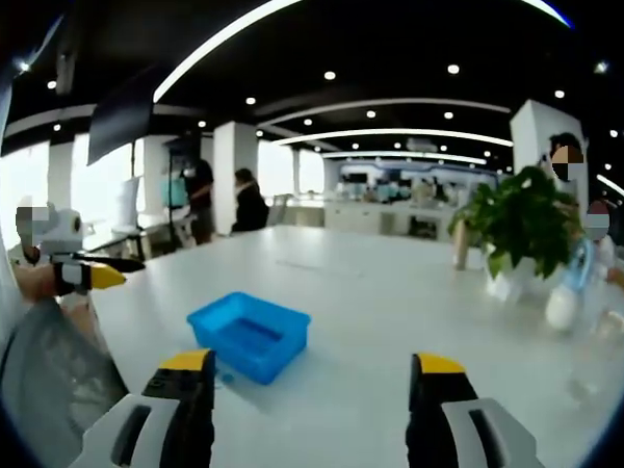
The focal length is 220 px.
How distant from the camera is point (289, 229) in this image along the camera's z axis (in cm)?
130.3

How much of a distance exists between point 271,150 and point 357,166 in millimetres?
2109

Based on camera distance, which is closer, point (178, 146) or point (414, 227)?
point (178, 146)

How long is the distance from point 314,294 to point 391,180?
5.081 m

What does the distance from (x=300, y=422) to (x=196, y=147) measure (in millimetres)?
2176

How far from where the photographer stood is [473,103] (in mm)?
2311

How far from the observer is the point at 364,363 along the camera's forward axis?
0.919 feet

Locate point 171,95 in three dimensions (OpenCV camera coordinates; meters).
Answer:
(-2.090, -2.118, 2.329)

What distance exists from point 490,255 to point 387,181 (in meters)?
5.001

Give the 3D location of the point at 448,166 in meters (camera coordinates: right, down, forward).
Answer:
(3.275, -1.659, 4.432)

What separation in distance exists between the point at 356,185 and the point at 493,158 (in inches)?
145.80

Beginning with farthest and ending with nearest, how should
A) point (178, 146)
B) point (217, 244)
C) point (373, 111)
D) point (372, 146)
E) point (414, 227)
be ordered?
point (372, 146) → point (414, 227) → point (373, 111) → point (178, 146) → point (217, 244)

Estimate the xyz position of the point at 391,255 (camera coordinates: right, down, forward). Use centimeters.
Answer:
(30.4, 7.9, 80.5)

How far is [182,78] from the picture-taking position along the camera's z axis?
6.666 ft

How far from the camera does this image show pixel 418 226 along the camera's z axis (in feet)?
14.275

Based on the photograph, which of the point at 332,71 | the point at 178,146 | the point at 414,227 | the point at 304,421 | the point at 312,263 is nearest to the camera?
the point at 304,421

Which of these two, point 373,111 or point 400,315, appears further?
point 373,111

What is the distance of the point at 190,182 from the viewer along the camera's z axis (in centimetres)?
205.7

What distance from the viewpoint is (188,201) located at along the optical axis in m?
2.064

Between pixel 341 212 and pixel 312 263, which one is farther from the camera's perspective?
pixel 341 212

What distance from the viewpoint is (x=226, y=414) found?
0.181 metres

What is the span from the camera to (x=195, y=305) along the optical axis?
431mm

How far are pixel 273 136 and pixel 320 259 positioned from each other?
4.780 meters
